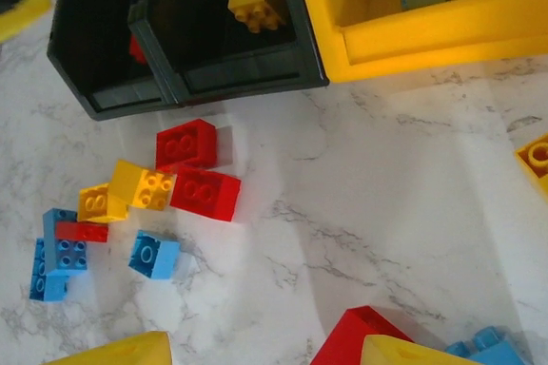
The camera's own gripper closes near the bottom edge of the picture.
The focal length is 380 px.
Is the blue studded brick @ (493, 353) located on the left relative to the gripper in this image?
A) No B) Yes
A
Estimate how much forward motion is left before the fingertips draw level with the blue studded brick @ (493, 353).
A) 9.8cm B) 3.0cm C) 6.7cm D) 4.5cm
D
